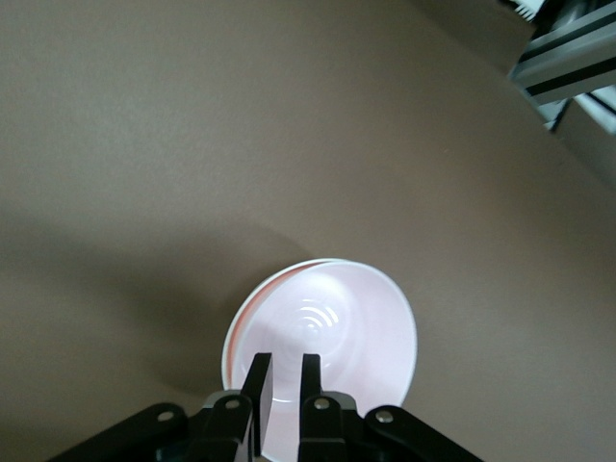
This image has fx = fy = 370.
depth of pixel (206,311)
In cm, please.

Roughly 24.5 centimetres

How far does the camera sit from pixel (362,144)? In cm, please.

Roughly 27.0 centimetres

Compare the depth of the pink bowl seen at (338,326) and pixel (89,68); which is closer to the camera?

Pixel (89,68)

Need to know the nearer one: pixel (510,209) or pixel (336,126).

Pixel (336,126)

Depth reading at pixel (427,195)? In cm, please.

Roughly 29.1 centimetres

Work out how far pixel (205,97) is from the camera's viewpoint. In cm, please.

Roughly 23.5 centimetres

